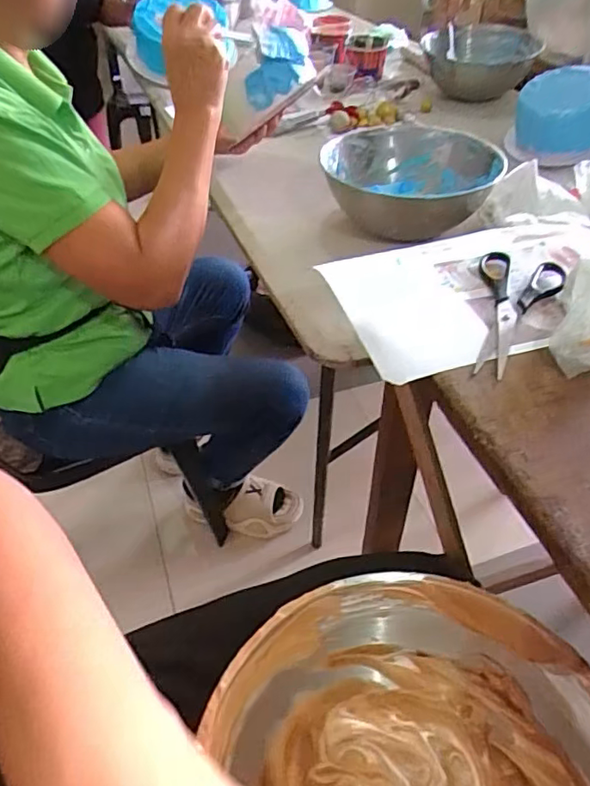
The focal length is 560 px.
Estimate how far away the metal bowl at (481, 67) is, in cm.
115.7
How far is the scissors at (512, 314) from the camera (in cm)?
45.2
